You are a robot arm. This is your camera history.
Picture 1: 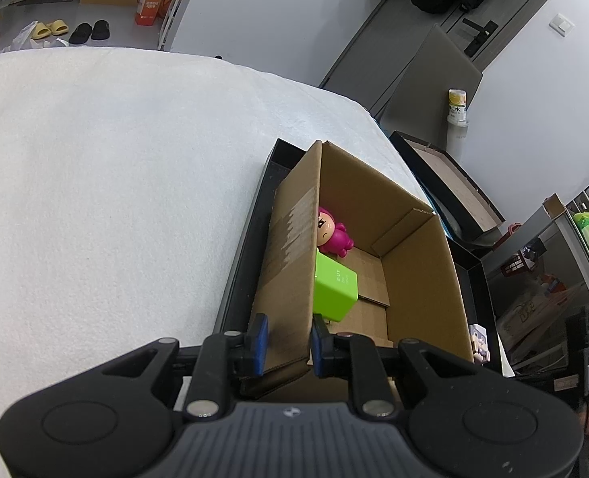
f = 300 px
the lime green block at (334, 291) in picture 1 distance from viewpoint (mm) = 227
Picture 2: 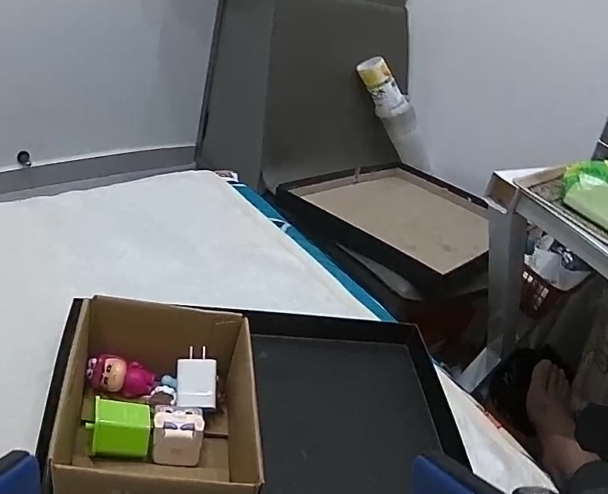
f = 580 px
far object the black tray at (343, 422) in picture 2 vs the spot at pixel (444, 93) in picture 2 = spot at pixel (444, 93) in picture 2
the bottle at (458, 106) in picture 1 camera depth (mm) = 829
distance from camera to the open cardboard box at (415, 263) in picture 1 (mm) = 298
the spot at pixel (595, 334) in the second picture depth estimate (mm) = 894
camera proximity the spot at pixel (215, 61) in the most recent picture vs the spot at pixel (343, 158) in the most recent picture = spot at pixel (343, 158) in the most recent picture
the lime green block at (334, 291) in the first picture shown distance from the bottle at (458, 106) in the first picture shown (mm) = 931
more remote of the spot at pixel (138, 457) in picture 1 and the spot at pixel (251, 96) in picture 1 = spot at pixel (251, 96) in picture 1
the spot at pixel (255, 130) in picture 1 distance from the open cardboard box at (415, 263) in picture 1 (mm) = 281
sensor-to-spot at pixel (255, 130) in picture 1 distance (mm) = 413
